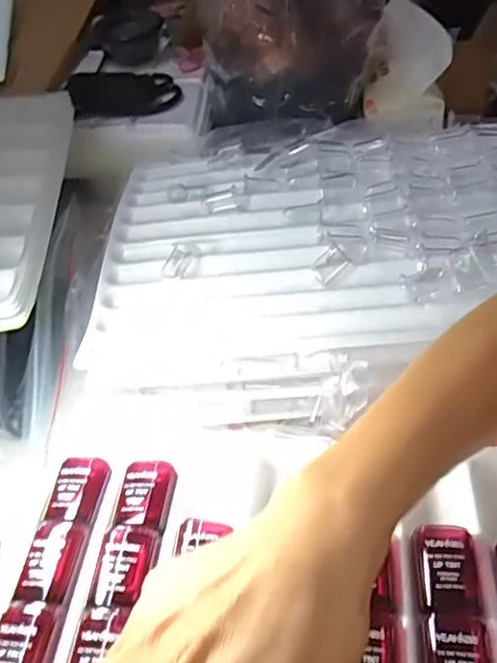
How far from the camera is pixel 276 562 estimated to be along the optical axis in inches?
7.93

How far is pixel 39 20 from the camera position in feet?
2.610

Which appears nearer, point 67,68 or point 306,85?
point 306,85

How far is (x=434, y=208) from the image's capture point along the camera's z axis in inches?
19.60

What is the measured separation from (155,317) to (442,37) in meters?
0.462

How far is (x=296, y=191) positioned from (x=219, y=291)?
137 millimetres

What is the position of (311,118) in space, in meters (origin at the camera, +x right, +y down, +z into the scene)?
(0.070, -0.234, 0.633)

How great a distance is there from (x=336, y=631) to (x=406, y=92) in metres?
0.617

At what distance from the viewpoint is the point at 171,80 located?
2.305ft

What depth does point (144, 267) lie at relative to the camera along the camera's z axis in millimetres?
507

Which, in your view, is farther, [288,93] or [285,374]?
[288,93]

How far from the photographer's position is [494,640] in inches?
10.58

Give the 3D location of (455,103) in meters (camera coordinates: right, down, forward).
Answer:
(0.547, -0.605, 1.503)

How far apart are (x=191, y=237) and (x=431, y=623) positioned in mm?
361

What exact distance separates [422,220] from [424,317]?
0.103 metres

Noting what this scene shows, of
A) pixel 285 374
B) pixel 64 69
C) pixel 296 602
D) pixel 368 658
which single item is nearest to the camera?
pixel 296 602

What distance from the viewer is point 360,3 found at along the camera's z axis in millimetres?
575

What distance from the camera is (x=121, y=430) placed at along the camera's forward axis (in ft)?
1.485

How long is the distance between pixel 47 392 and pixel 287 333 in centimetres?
20.7

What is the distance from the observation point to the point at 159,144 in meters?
0.649

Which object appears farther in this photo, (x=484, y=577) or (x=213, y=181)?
(x=213, y=181)

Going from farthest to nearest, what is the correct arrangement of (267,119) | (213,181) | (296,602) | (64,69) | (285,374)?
(64,69)
(267,119)
(213,181)
(285,374)
(296,602)

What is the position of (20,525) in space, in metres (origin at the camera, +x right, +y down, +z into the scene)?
(-0.160, 0.137, 0.420)
